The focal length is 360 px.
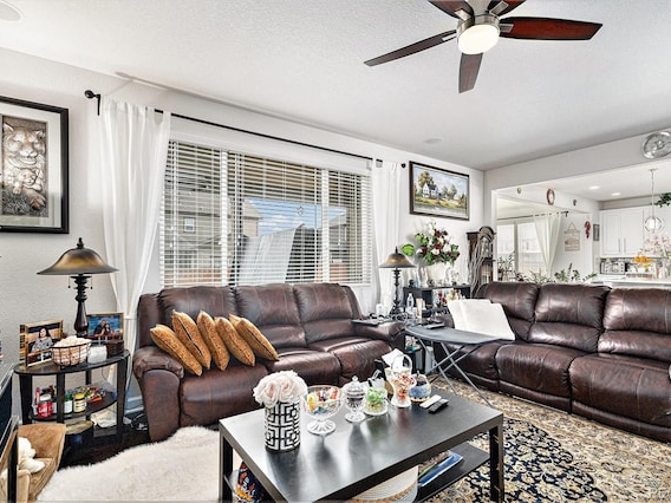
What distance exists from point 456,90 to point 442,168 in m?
2.23

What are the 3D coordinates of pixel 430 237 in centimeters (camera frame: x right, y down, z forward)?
(127, -18, 480)

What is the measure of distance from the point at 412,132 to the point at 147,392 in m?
3.50

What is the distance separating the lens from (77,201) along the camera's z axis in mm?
2819

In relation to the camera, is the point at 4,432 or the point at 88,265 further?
the point at 88,265

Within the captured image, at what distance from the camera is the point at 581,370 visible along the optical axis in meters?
2.83

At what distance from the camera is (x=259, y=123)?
3.65 m

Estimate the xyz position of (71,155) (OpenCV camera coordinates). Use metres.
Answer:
(-1.98, -0.73, 2.80)

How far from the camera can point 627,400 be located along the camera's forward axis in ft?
8.33

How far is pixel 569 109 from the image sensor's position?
3.36 meters

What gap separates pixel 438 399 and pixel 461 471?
0.35 m

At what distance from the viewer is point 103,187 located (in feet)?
9.37

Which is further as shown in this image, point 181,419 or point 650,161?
point 650,161

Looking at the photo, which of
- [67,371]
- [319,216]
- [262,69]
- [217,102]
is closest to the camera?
[67,371]

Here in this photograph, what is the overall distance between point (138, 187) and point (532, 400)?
3.79 meters

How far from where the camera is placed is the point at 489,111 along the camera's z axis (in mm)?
3455

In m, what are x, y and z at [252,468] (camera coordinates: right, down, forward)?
(-0.33, 0.86, 1.46)

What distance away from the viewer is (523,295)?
12.9 ft

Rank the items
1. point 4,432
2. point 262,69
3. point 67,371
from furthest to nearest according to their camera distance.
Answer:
point 262,69 → point 67,371 → point 4,432

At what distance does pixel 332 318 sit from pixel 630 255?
7.17 metres

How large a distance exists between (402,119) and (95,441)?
3.69m

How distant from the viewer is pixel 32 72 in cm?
267

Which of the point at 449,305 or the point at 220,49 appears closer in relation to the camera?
the point at 220,49
